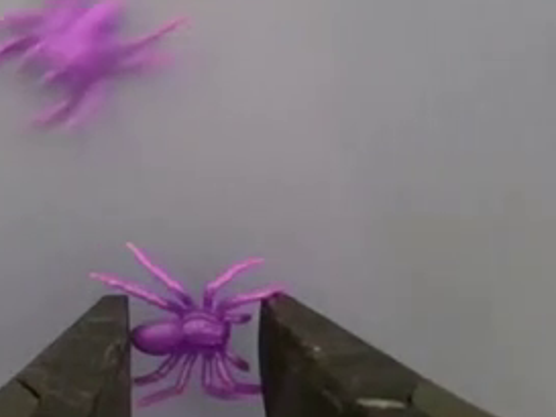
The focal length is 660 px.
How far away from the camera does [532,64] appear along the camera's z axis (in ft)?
0.452

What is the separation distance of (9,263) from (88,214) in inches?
0.65

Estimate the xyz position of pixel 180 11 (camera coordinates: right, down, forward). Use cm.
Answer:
(-1.8, -3.5, 11.8)

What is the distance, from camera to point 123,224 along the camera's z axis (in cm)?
11.5

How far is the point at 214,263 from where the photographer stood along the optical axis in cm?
12.0

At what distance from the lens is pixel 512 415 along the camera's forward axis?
136 mm

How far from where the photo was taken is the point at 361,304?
0.128 m

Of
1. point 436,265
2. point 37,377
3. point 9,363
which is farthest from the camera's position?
point 436,265

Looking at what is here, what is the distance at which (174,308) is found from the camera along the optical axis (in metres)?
0.103

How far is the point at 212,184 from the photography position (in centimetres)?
12.0

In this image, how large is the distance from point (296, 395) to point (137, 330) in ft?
0.088

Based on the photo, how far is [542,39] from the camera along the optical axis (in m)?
0.138

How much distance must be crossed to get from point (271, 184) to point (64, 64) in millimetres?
43

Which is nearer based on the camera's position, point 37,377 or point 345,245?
point 37,377

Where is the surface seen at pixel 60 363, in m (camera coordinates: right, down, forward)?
(-0.026, 0.018, 0.074)

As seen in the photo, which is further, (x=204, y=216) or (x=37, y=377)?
(x=204, y=216)

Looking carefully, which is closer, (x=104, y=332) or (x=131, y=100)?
(x=104, y=332)

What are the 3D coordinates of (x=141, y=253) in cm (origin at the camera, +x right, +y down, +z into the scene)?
(-2.4, 0.8, 11.6)

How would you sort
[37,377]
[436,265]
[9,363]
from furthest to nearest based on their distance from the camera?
[436,265] → [9,363] → [37,377]

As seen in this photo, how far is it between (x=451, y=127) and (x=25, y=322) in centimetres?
8.6

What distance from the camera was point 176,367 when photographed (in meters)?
0.114

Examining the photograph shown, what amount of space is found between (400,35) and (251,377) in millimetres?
68
